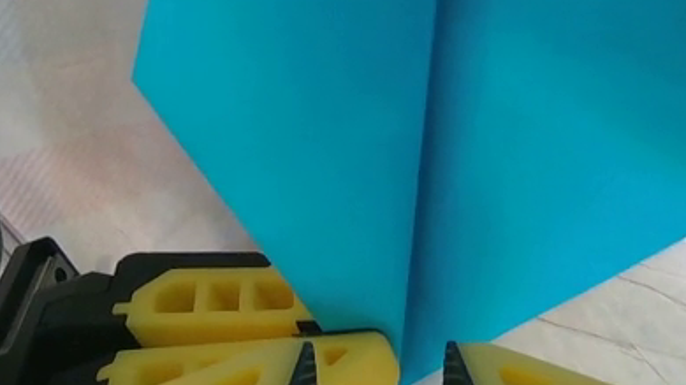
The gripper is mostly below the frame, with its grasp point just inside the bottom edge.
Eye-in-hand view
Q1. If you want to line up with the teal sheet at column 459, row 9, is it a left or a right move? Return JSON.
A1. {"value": "right"}

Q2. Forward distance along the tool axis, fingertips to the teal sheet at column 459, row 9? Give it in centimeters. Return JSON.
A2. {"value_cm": 6.8}

